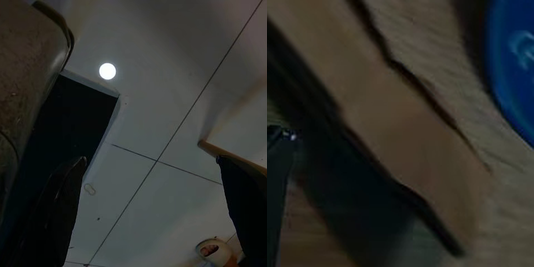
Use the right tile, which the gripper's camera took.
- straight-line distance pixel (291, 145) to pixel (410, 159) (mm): 24
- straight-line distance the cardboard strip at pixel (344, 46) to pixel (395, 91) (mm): 15
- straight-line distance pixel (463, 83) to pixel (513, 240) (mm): 44
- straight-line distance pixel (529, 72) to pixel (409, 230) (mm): 60
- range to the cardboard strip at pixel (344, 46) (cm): 11.1
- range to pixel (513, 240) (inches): 6.0
